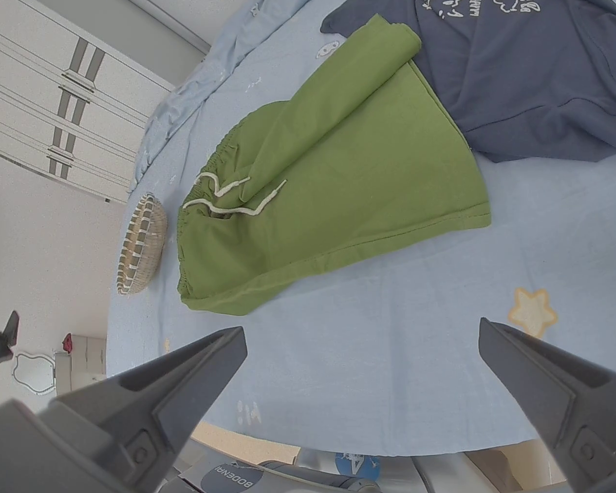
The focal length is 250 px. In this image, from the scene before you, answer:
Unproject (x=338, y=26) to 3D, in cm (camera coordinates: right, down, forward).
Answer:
(4.0, -39.5, 35.0)

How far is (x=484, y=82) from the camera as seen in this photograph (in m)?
0.160

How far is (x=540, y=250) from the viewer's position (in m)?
0.134

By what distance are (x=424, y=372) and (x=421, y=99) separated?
0.821ft

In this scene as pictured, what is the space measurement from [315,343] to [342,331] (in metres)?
0.036

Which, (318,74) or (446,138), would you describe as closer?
(446,138)

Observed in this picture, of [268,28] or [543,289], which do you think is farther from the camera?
[268,28]

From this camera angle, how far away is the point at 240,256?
1.112 feet

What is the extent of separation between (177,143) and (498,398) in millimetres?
1044

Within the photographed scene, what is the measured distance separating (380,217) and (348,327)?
11.3cm

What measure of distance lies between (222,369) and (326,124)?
0.278 meters

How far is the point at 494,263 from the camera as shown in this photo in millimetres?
158

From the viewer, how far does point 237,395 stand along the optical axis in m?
0.324

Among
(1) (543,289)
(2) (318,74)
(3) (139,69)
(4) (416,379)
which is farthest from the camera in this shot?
(3) (139,69)

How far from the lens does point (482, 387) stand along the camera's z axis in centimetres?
14.8

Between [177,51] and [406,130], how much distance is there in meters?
1.819

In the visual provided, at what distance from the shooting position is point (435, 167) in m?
0.172

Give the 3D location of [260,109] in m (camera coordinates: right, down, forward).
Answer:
(-0.095, -0.248, 0.425)

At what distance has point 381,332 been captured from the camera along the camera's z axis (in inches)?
8.34

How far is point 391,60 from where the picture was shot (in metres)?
0.224

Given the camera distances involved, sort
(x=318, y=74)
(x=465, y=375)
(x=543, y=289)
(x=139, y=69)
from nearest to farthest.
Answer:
(x=543, y=289) < (x=465, y=375) < (x=318, y=74) < (x=139, y=69)

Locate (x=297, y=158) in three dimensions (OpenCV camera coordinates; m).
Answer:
(-0.016, -0.115, 0.321)

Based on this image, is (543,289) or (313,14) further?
(313,14)
